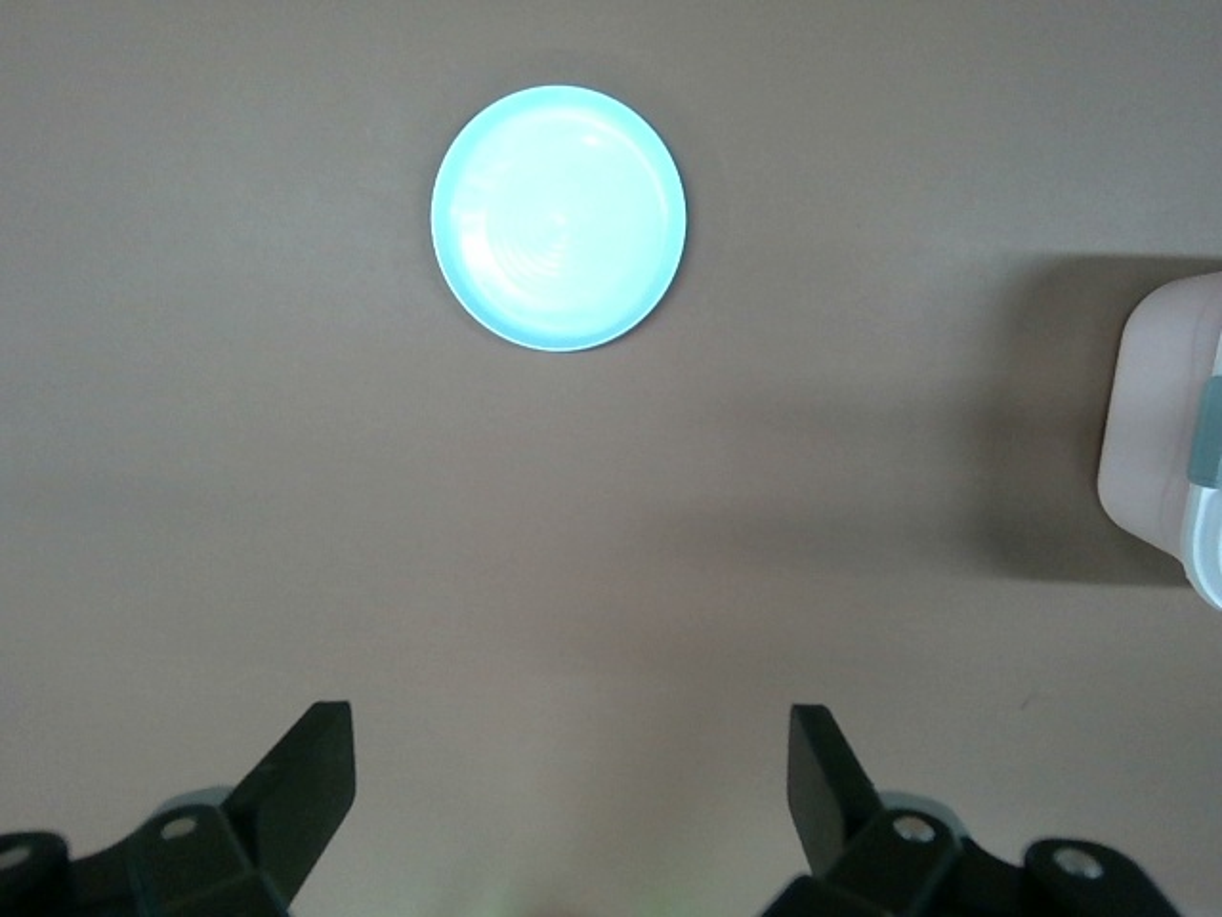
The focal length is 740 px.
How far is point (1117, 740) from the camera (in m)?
0.633
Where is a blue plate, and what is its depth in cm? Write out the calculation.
Pixel: (558, 191)
Edge pixels: (558, 86), (558, 350)
Size in pixels = 350 - 86 = 264 px
Real size ≈ 18.4 cm
Depth = focal length × real size / size in pixels = 740 × 18.4 / 264 = 51.6 cm
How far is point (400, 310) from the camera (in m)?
0.567
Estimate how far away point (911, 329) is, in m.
0.566
